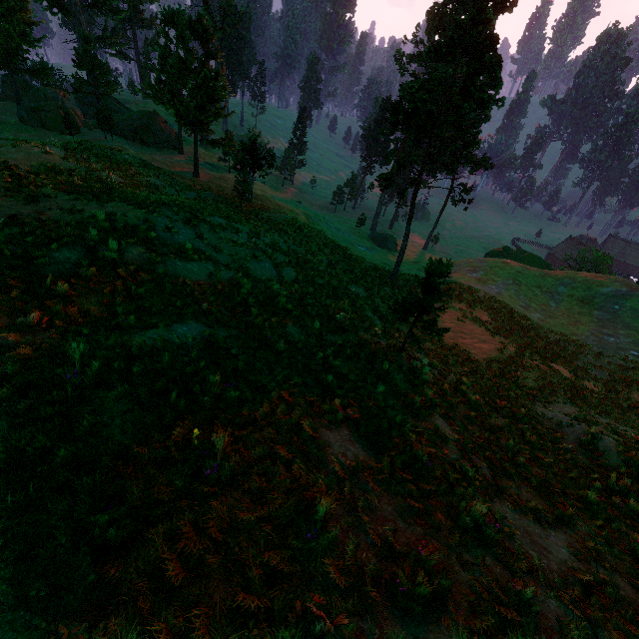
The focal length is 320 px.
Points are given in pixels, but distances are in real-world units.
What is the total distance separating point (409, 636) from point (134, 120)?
60057 millimetres

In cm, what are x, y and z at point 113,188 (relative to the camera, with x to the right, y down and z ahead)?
(-970, -618, 1503)

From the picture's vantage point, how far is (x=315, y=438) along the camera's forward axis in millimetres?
5293

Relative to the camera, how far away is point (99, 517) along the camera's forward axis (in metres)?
3.12

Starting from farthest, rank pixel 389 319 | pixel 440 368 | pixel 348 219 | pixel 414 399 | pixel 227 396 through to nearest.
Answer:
pixel 348 219 → pixel 389 319 → pixel 440 368 → pixel 414 399 → pixel 227 396

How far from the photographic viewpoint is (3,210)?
9.63 m

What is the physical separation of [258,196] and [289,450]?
3860 cm

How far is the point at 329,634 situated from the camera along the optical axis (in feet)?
9.16

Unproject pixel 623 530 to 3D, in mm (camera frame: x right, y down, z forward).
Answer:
(6750, 4689, 7094)

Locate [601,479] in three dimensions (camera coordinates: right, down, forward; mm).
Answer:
(8076, 4589, 9148)

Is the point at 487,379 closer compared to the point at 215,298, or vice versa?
the point at 215,298

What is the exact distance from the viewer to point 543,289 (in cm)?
4188

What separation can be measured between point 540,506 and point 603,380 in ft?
82.4

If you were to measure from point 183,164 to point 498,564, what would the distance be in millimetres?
46927

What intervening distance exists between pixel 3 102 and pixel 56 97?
22218 millimetres

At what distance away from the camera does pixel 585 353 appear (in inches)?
1125

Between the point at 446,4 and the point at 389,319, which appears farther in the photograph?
the point at 446,4

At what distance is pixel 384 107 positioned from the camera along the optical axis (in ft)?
221

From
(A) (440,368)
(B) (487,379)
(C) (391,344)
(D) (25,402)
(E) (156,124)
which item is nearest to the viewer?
(D) (25,402)

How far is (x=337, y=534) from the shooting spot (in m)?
3.79

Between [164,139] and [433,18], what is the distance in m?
43.9

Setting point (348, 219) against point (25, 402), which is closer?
point (25, 402)

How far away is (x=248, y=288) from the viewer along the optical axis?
1128 cm
